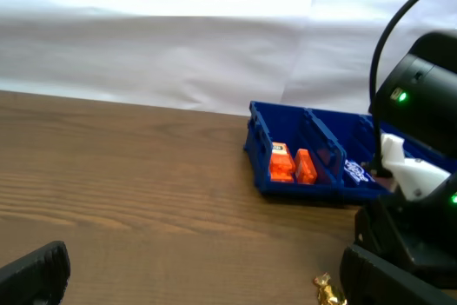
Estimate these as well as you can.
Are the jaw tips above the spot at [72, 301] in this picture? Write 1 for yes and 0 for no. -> 1
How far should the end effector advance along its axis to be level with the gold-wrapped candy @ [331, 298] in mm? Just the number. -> 115
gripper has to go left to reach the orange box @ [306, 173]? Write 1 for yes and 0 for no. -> 0
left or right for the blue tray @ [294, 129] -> right
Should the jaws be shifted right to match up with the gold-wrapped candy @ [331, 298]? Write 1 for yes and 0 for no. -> 1
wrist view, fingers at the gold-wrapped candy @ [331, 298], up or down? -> down
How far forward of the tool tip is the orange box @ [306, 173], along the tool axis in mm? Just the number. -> 296
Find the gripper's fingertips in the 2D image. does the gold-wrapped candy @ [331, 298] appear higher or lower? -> lower
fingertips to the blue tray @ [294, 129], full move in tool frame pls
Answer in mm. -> 145 right, 107 down and 411 forward
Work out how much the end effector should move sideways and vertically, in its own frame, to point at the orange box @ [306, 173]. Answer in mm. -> 138 right and 131 down
